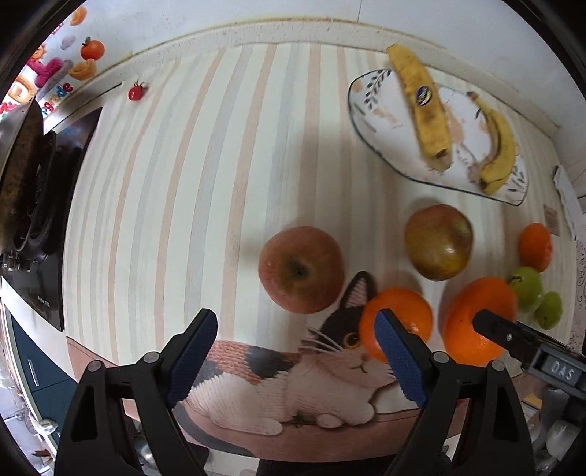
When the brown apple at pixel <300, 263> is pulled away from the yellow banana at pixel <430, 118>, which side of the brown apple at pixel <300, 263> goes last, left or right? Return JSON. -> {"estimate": "right"}
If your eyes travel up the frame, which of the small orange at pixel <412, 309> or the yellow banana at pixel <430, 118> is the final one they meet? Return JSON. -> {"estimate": "the yellow banana"}
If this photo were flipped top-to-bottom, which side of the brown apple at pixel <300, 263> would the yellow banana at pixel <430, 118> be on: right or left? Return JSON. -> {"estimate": "right"}
